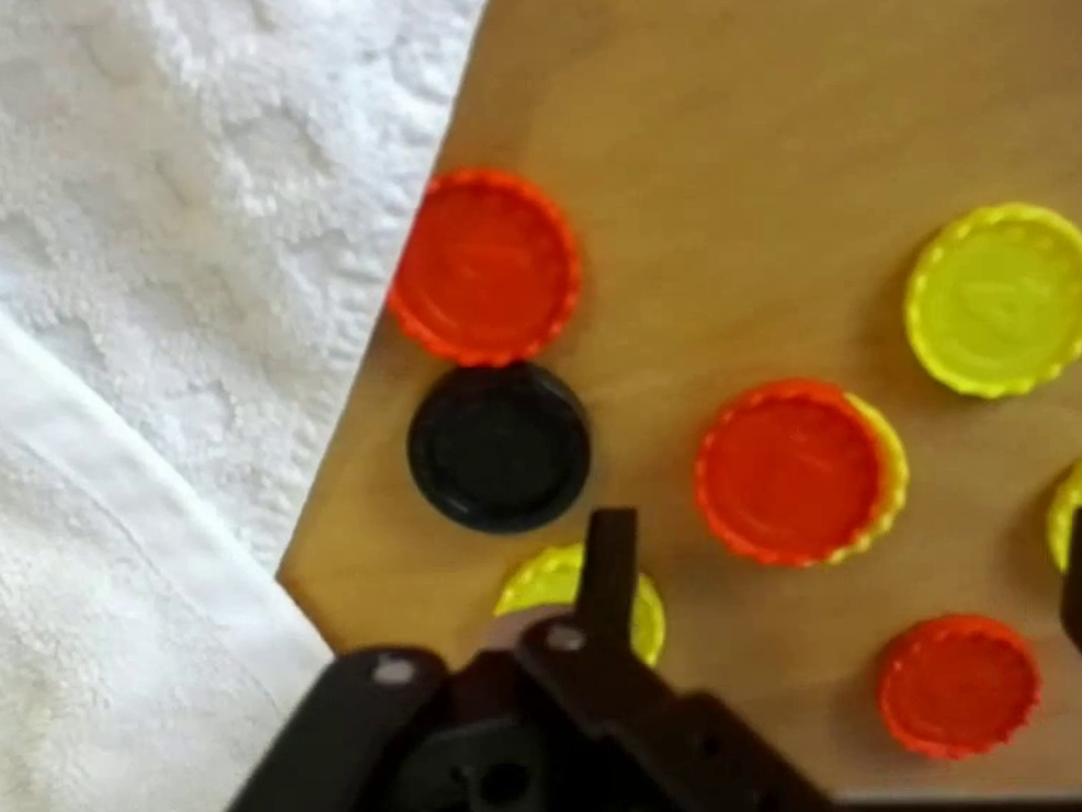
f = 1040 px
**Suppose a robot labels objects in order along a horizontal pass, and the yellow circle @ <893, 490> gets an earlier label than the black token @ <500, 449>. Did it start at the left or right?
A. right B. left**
A

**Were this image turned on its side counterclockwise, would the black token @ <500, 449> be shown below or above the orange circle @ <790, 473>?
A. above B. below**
B

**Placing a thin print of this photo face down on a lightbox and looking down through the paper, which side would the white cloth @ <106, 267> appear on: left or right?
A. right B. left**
A

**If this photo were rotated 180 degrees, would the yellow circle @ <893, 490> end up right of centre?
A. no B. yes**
A

